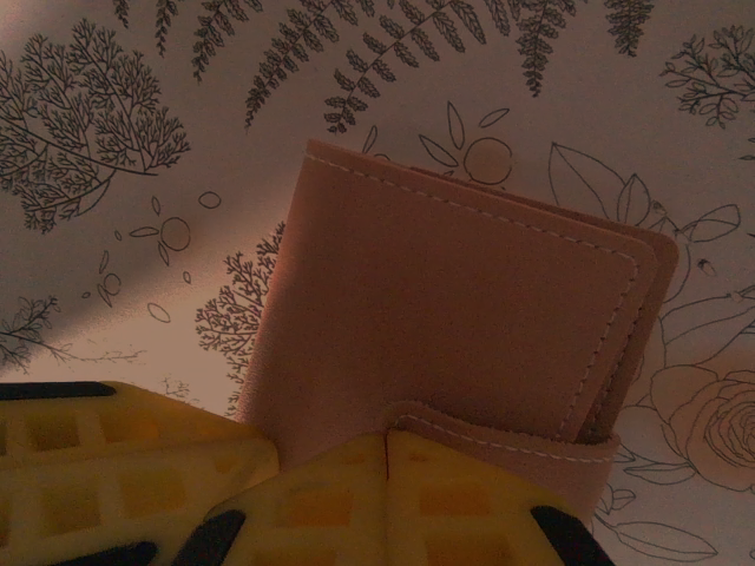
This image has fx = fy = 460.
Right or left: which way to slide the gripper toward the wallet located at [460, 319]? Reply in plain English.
Easy: right.
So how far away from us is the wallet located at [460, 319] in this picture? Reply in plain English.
About 3.5 in from the camera.
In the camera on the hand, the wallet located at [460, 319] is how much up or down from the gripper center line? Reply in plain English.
Shift 1.1 in up to line up.
